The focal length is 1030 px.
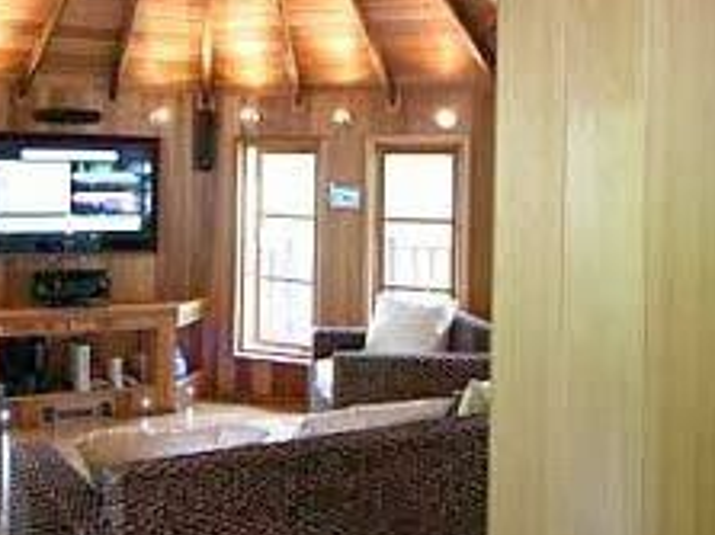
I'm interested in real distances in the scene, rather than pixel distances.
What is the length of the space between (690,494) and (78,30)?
6.23m

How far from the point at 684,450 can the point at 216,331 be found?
6.73 meters

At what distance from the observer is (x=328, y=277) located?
7.35 m

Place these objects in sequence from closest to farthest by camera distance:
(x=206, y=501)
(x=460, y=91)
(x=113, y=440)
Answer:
(x=206, y=501)
(x=113, y=440)
(x=460, y=91)

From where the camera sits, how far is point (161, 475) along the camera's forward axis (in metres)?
3.19

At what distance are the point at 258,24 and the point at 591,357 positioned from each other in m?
6.02

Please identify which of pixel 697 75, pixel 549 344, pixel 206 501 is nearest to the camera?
pixel 697 75

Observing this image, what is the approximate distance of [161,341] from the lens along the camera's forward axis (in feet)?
23.1

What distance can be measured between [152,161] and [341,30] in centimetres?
163

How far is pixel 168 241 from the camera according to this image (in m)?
7.35

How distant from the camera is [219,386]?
24.9ft

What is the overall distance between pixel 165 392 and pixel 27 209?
1.57 m

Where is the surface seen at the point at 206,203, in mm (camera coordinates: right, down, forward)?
(-1110, -469, 7430)

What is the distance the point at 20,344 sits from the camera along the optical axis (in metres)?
6.75

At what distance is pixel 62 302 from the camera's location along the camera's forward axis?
267 inches

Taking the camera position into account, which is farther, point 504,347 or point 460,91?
point 460,91

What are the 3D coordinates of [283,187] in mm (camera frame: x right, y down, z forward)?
(-556, -592, 7525)

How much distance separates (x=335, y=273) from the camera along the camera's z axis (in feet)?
24.1

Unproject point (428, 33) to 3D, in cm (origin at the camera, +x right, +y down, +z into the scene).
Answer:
(43, -150, 659)

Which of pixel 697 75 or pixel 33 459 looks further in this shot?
pixel 33 459

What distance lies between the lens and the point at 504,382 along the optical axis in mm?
1178

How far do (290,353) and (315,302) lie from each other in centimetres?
42

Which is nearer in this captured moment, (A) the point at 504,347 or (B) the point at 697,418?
(B) the point at 697,418
